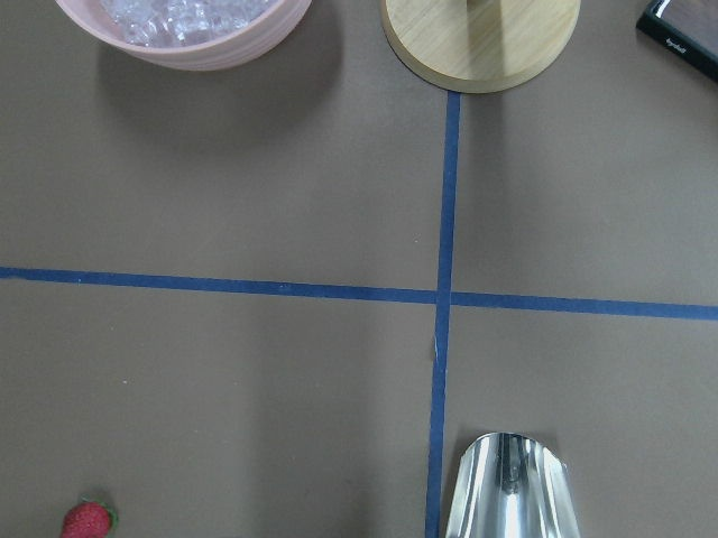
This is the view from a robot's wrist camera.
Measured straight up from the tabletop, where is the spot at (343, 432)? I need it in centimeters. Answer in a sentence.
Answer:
Relative to the tabletop, the height of the spot at (343, 432) is 0.0cm.
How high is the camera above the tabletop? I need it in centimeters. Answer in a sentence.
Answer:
The lens's height over the tabletop is 39.7cm.
